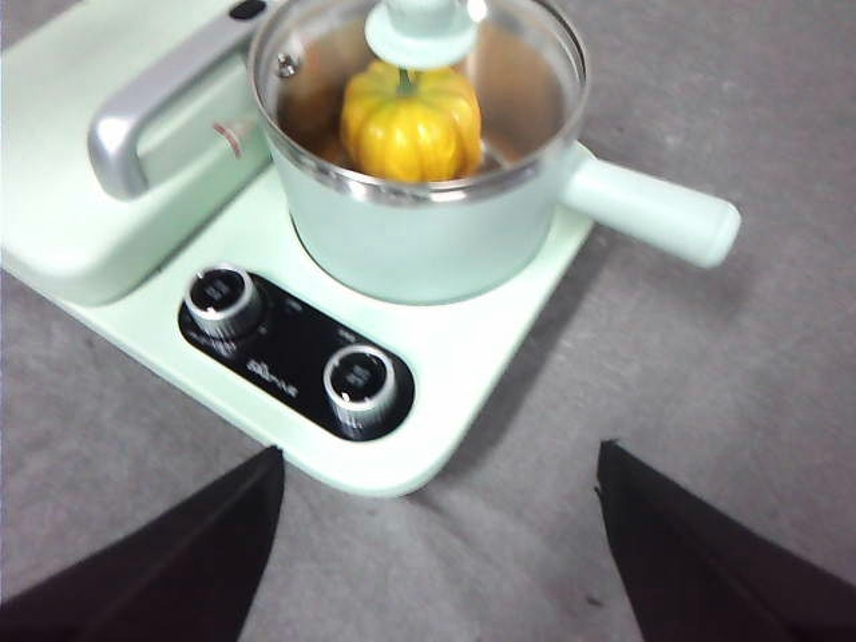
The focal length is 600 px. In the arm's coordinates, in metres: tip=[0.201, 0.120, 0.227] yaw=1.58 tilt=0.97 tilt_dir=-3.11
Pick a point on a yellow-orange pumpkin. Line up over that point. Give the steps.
Yellow-orange pumpkin: at (411, 121)
Spot straight below the gripper: (451, 620)
Error right in the image ~ -0.019 m
Error up in the image ~ 0.221 m
Image right, in the arm's axes = (cos(yaw), sin(yaw)) = (cos(1.58), sin(1.58)) = (-0.009, 1.000)
Image up, in the arm's axes = (-sin(yaw), cos(yaw)) = (-1.000, -0.009)
Move = error right * image right + error up * image up = -0.019 * (-0.009, 1.000) + 0.221 * (-1.000, -0.009) = (-0.221, -0.021) m
New position = tip + move = (0.201, 0.120) + (-0.221, -0.021) = (-0.020, 0.099) m
Length of the move = sqrt((-0.221)**2 + (-0.021)**2) = 0.222 m
Already lined up (within 0.02 m)? 0.222 >= 0.02, so no
